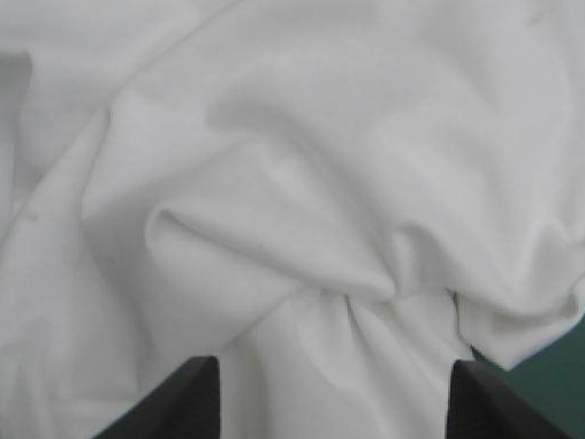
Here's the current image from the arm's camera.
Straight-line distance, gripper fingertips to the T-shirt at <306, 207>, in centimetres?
11
